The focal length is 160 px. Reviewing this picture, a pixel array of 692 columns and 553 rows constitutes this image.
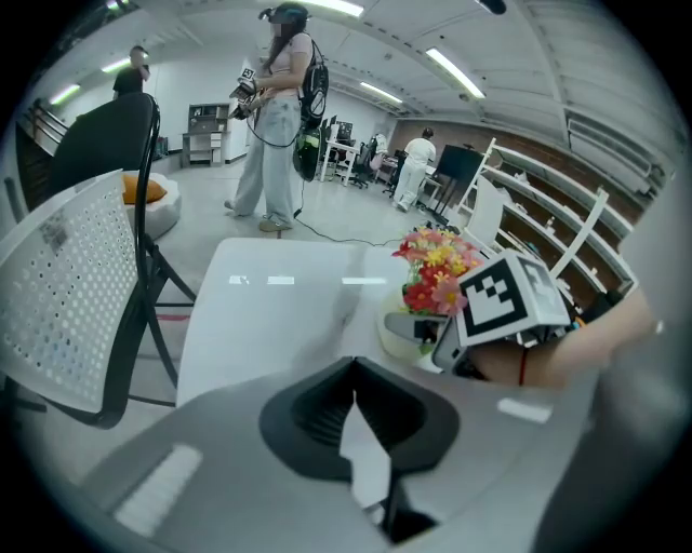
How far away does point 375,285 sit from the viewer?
1.192ft

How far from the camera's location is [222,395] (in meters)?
0.135

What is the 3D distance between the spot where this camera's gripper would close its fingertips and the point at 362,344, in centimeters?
15.0

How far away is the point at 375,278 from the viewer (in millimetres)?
383

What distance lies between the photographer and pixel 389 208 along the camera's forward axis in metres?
2.649

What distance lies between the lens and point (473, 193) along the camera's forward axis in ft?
8.840

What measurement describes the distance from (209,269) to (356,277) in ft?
0.993

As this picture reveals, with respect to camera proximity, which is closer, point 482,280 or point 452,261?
point 482,280

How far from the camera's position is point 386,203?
288.3 cm

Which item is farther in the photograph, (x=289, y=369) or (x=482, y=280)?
(x=289, y=369)

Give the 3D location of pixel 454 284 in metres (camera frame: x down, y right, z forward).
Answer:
(0.007, 0.096, 0.136)

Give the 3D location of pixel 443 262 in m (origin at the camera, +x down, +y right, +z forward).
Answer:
(-0.015, 0.103, 0.166)

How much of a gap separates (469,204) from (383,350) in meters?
3.943

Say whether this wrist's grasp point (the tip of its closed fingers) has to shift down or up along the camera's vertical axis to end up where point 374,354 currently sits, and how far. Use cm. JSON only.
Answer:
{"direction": "down", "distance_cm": 7.0}

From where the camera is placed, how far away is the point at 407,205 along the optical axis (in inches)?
107.57

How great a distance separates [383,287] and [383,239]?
1361 millimetres

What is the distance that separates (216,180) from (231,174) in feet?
1.449

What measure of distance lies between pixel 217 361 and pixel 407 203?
315.0cm

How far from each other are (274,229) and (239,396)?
4.113 ft

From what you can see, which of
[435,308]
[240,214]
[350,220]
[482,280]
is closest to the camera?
[482,280]

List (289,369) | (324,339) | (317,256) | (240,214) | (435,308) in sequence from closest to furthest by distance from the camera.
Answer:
(435,308), (289,369), (324,339), (317,256), (240,214)

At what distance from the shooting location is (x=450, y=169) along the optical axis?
288.7cm

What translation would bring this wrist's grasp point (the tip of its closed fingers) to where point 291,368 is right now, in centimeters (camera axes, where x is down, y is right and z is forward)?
(6.7, -8.5, 7.9)

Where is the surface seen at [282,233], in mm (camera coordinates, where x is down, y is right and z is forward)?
(-333, -527, 1187)

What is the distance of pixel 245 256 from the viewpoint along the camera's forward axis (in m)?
0.305

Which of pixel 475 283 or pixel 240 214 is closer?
pixel 475 283

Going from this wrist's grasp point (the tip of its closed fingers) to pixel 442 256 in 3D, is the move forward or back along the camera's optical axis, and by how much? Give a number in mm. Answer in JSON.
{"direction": "forward", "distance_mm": 59}
